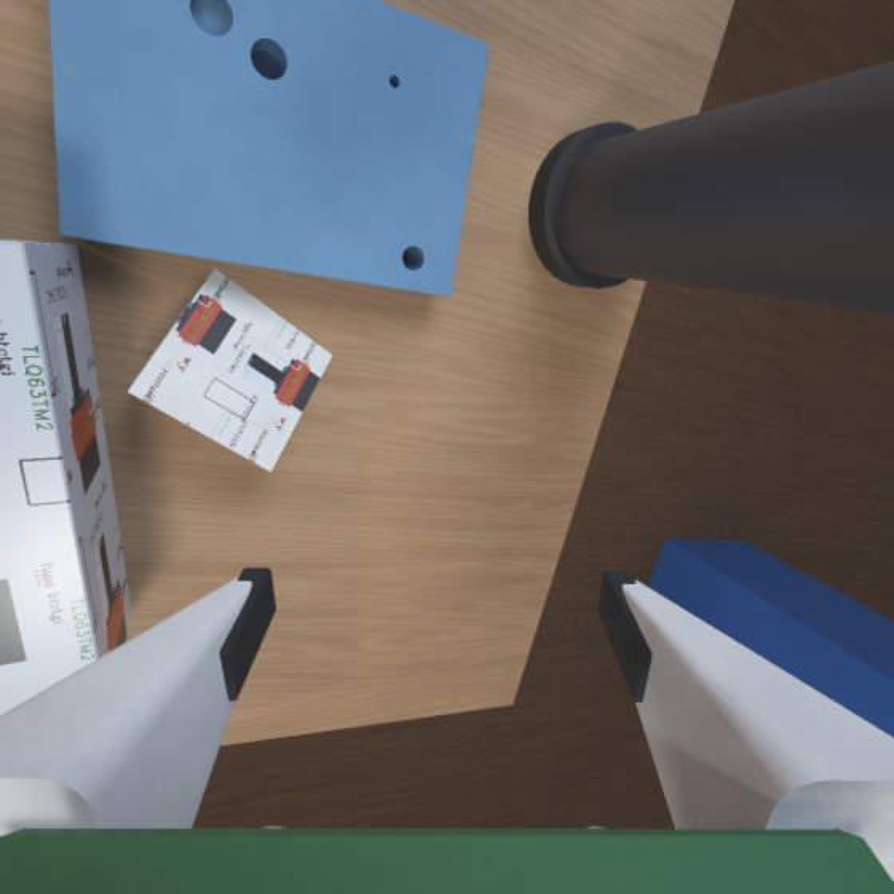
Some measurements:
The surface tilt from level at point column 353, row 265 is 0 deg.
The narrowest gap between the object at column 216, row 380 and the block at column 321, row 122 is 4 mm.
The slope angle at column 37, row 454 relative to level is 0 deg.
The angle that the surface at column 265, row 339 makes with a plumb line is 60 deg.
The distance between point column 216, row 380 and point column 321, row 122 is 126 mm.
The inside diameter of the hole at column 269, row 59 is 15 mm.
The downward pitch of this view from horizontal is 60 deg.
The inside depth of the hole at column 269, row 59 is 16 mm.
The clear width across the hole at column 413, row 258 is 12 mm.
